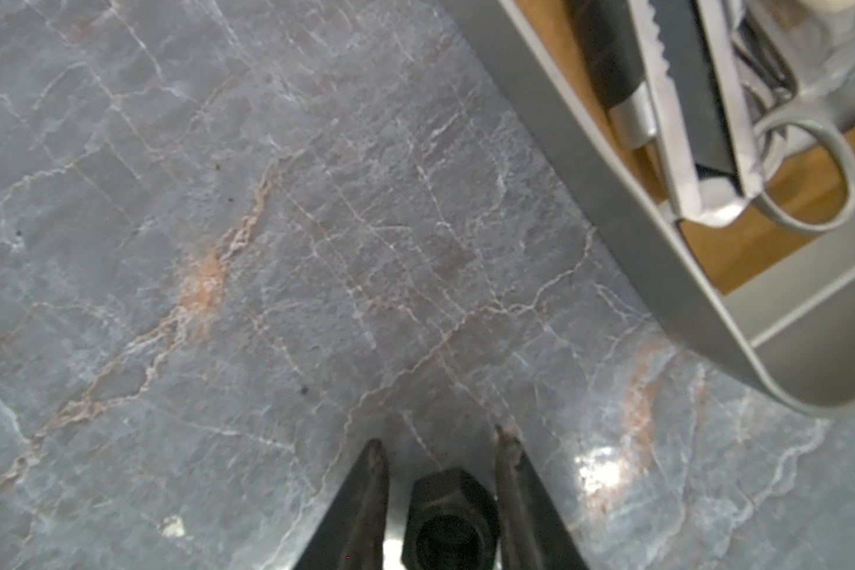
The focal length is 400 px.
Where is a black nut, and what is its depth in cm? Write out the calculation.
Position in the image: (453, 515)
Edge pixels: (406, 525), (496, 540)
Span in the image = sqrt((496 - 406)**2 + (540 - 525)**2) = 91 px
Real span ~ 2.0 cm
Depth = focal length * real span / span in the image = 400 * 2.0 / 91 = 8.8 cm
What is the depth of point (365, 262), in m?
0.100
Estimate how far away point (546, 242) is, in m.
0.097
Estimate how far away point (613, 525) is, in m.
0.096
